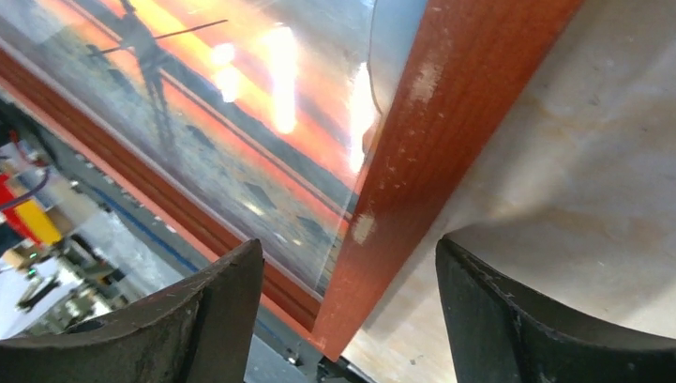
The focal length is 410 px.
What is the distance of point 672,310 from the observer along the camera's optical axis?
0.103m

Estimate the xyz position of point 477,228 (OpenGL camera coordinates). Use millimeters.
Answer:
(46, -12, -131)

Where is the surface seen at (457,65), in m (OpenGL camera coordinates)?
(0.027, 0.028, -0.090)

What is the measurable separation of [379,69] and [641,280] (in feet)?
0.300

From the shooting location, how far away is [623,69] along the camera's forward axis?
76 millimetres

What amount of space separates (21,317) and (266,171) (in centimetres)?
393.1

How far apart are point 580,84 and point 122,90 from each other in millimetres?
234

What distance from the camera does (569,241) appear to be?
110 mm

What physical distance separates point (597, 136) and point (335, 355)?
214 millimetres

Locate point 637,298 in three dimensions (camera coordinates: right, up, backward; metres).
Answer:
(0.084, -0.030, -0.108)

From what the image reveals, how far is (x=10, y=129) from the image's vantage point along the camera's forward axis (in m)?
0.529

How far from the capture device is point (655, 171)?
3.29 inches

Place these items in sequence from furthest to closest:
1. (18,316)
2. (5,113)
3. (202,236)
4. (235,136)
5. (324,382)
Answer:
(18,316), (5,113), (324,382), (202,236), (235,136)

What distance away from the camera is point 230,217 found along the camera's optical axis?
0.260 m

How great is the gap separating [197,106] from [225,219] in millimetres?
94

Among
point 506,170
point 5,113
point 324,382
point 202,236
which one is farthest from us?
point 5,113

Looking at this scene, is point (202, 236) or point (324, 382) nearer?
point (202, 236)

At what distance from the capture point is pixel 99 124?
302 mm

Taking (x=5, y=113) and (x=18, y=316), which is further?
(x=18, y=316)

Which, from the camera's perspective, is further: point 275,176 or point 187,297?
point 275,176

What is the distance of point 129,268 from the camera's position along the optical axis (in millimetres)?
768

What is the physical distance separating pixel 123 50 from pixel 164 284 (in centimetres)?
49.5

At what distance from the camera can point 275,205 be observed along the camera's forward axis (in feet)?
0.688
